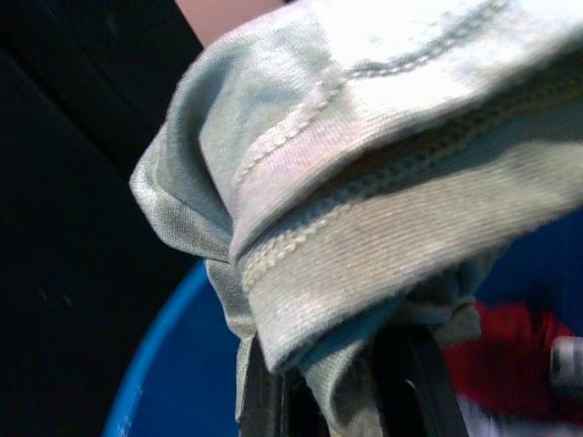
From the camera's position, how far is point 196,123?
0.08 m

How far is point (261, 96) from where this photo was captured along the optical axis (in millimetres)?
66

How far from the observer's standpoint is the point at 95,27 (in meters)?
0.28

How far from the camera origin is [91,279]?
0.32 meters

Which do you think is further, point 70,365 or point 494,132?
point 70,365

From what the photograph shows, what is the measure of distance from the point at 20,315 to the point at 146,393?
0.17 metres

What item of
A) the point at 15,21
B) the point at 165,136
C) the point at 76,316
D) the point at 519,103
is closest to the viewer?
the point at 519,103

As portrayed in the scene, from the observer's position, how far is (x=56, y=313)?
0.31 metres

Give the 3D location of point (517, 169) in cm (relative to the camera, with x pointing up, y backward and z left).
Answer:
(0.6, -5.5, -3.4)

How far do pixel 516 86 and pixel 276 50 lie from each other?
3.9 cm

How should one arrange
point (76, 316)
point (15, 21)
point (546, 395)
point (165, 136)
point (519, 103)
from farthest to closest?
point (76, 316), point (15, 21), point (546, 395), point (165, 136), point (519, 103)

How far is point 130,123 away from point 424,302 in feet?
1.00

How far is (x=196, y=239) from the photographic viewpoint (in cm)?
10.4

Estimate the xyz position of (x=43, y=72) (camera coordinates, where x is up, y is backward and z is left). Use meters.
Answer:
(0.104, -0.270, 0.185)

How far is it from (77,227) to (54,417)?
17.2 centimetres

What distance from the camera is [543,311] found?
236 mm

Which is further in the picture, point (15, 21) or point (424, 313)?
point (15, 21)

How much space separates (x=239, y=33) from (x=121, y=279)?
1.038 feet

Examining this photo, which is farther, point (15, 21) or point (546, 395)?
point (15, 21)

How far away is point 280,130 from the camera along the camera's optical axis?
6.3 cm

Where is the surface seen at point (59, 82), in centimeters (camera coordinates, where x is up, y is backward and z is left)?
(9.9, -27.7, 17.8)

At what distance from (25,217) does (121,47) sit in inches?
6.08

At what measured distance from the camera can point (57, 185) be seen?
0.29m
